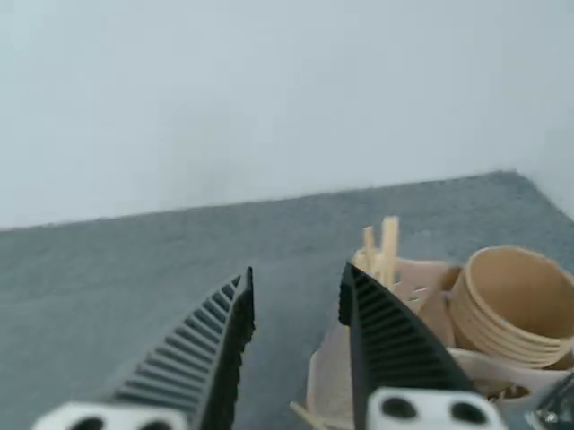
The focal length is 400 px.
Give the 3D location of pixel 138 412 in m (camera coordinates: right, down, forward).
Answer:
(-0.026, 0.035, 0.072)

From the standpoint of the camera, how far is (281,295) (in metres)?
0.450

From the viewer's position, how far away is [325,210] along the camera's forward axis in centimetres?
57.3

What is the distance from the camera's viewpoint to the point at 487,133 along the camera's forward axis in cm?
64.6

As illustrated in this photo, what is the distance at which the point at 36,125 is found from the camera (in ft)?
1.256

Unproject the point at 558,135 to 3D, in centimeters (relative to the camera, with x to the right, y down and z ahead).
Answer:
(44.6, -13.1, 66.3)

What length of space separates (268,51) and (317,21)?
0.193 ft

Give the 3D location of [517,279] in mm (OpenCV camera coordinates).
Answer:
(161, 44, 283)

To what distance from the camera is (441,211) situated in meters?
0.619

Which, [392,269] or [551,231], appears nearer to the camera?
[392,269]

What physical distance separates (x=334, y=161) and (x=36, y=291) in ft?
1.256

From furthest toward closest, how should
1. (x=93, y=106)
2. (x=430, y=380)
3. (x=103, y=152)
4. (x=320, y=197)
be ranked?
1. (x=320, y=197)
2. (x=103, y=152)
3. (x=93, y=106)
4. (x=430, y=380)

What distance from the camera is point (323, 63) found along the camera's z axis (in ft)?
1.476

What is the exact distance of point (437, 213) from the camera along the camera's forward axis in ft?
2.011

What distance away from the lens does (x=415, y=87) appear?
52.5cm

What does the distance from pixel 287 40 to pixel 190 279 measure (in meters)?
0.273

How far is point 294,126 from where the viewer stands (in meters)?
0.494

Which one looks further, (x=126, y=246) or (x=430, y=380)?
(x=126, y=246)

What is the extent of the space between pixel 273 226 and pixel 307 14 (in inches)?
9.88

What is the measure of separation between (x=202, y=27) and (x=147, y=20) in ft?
0.159

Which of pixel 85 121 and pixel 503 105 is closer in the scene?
pixel 85 121

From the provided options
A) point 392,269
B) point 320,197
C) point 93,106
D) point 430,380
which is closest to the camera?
point 430,380

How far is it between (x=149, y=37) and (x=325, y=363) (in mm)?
321
